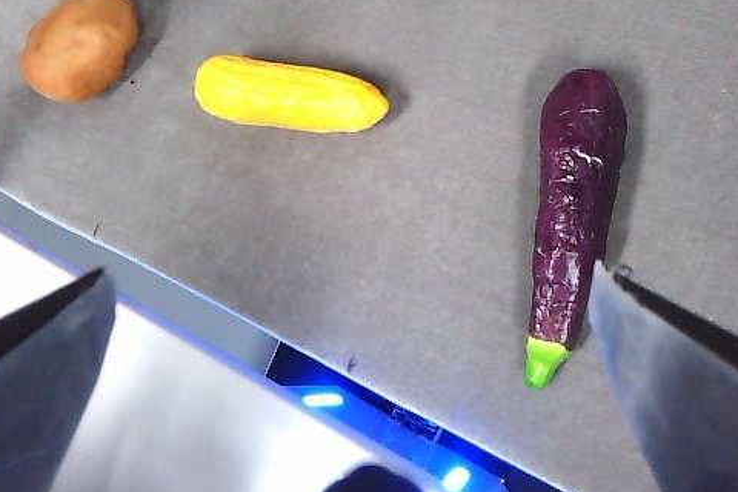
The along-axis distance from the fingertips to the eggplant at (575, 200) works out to 20.2 cm.
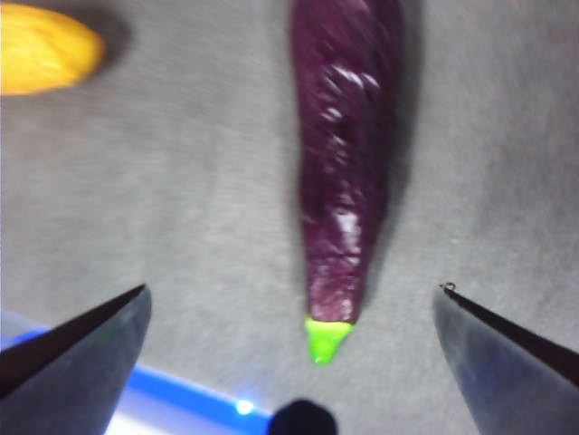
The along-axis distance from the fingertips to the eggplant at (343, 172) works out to 3.0 cm.
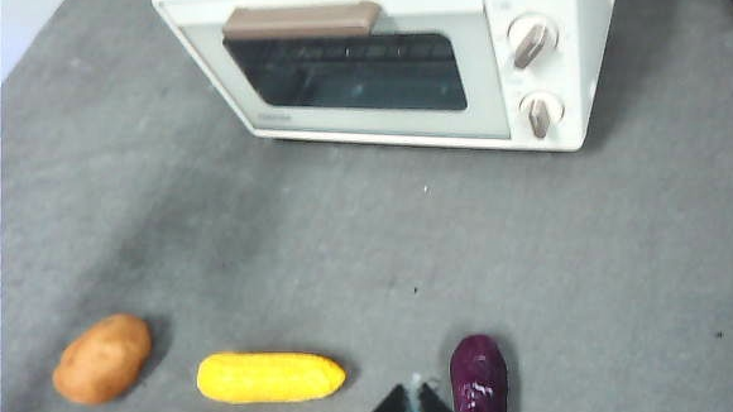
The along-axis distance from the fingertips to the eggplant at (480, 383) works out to 25.3 cm.
